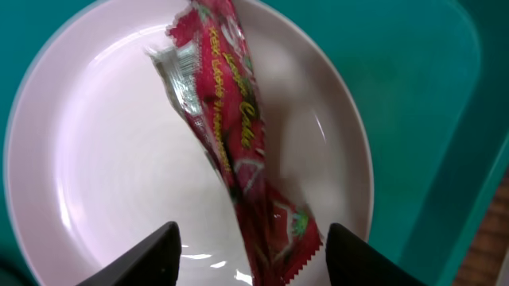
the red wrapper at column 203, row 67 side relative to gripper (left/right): Left.
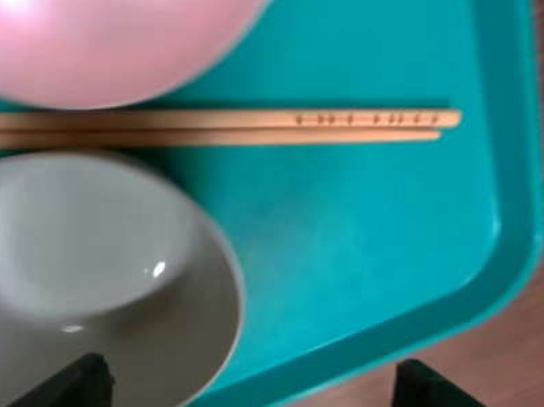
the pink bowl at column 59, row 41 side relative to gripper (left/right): Left.
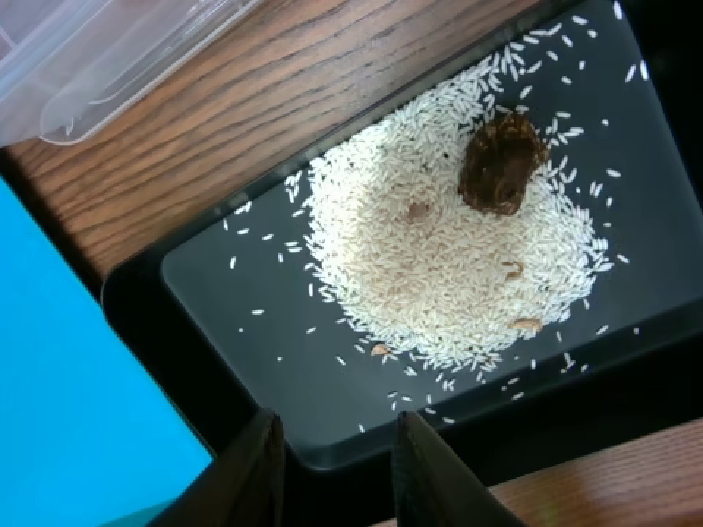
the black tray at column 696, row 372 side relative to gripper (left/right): Right.
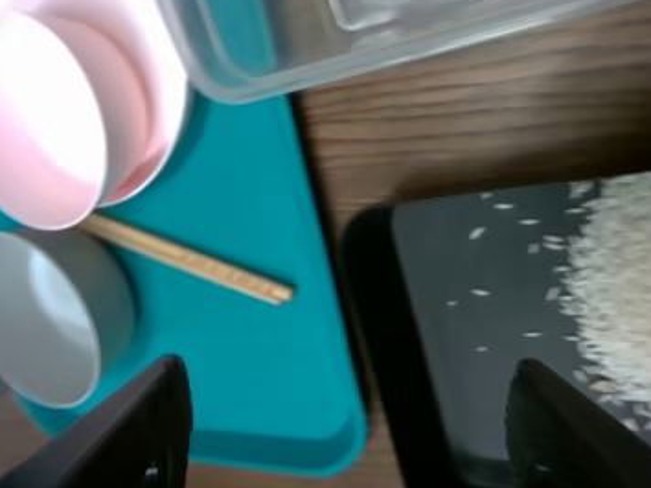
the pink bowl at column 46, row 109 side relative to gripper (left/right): Left.
